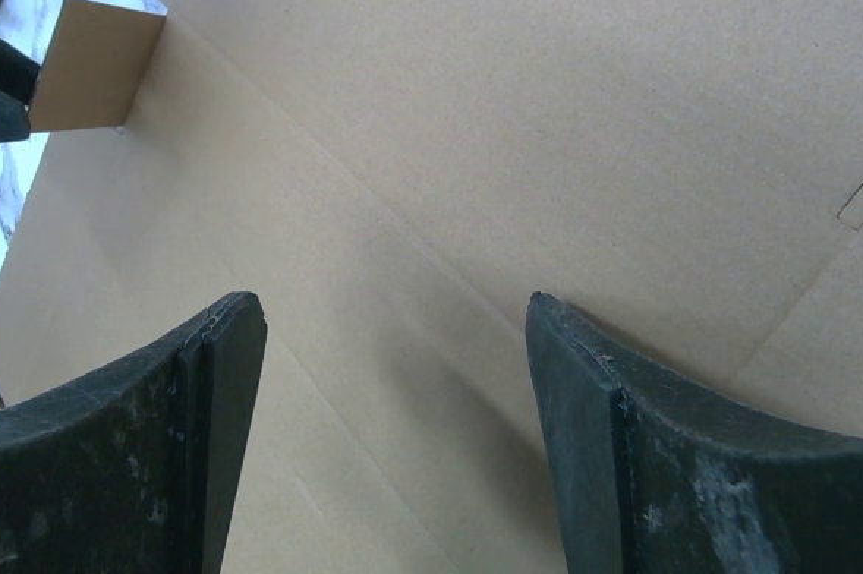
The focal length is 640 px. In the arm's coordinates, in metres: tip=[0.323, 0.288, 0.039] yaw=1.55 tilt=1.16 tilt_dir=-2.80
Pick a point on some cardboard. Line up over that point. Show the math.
Cardboard: at (513, 87)
Spot straight below the gripper: (456, 309)
Error right in the picture ~ 0.020 m
Error up in the picture ~ 0.056 m
Picture right, in the arm's axes = (cos(yaw), sin(yaw)) = (cos(1.55), sin(1.55)) = (0.021, 1.000)
Picture up, in the arm's axes = (-sin(yaw), cos(yaw)) = (-1.000, 0.021)
Move = error right * picture right + error up * picture up = 0.020 * (0.021, 1.000) + 0.056 * (-1.000, 0.021) = (-0.056, 0.021) m
Target = tip + move = (0.323, 0.288) + (-0.056, 0.021) = (0.267, 0.309) m
Distance to move = sqrt((-0.056)**2 + 0.021**2) = 0.060 m
Lined up already (within 0.02 m)? 0.060 >= 0.02, so no
